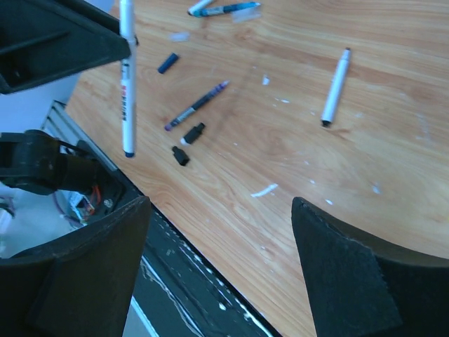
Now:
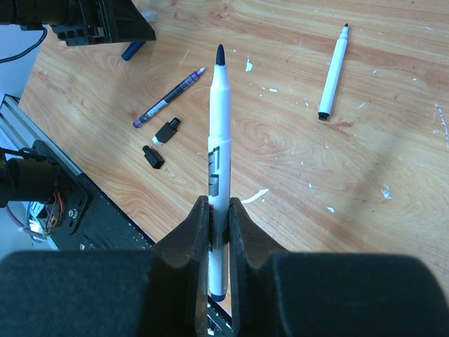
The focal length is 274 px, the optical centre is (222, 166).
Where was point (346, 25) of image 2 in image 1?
[347, 48]
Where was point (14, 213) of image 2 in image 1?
[58, 202]
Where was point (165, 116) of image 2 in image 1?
[193, 122]
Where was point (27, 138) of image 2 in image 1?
[71, 138]
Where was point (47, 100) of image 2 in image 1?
[90, 106]
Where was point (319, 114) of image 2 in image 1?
[322, 121]
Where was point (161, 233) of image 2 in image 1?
[183, 221]
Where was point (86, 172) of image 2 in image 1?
[121, 168]
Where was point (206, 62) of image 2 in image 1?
[230, 77]
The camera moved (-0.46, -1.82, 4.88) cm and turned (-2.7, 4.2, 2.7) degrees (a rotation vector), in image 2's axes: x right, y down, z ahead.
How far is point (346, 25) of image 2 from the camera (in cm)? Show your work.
Same point in image 1: (347, 48)
Lens distortion: small
Without the rotation = (347, 48) rotated by (2.7, -4.2, -2.7) degrees = (320, 31)
Shift in x = 320 - 346 = -26 px
Pixels from centre = 320 - 222 = 98 px
Depth = (focal length * move right - pixels from centre * move ahead) / shift = (274 * (-0.46) - 98 * 4.88) / (-26) = (-126.04 - 478.24) / (-26) = -604.28 / (-26) = 23.2 cm
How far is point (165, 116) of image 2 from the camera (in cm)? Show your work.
Same point in image 1: (193, 122)
Lens distortion: small
Without the rotation = (193, 122) rotated by (2.7, -4.2, -2.7) degrees = (170, 110)
Shift in y = 110 - 116 = -6 px, too small to triangulate
Depth ~ 33.9 cm
